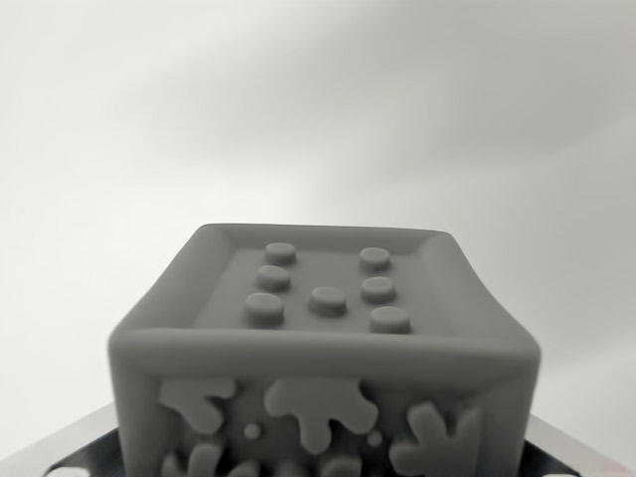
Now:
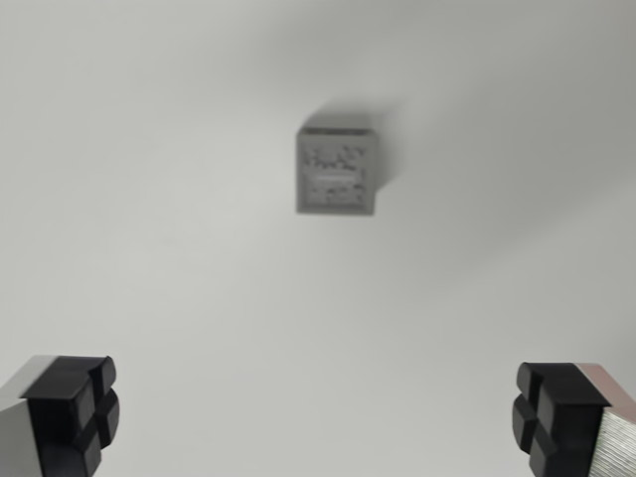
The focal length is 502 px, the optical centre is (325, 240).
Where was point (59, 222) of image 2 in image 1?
out of view
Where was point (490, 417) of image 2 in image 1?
out of view
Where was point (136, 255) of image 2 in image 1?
out of view
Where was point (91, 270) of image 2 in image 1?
out of view
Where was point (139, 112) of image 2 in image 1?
out of view
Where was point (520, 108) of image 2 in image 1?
[502, 226]
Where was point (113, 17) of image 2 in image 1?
out of view
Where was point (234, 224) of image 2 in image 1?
[66, 327]
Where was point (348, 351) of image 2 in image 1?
out of view
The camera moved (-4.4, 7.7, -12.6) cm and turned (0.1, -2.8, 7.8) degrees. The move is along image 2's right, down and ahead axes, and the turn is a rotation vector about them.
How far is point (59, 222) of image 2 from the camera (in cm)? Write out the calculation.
Same point in image 1: out of view, so can't triangulate
Estimated depth ≈ 40.5 cm
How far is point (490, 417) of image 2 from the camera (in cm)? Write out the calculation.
Same point in image 1: out of view, so can't triangulate
Estimated depth ≈ 45.6 cm
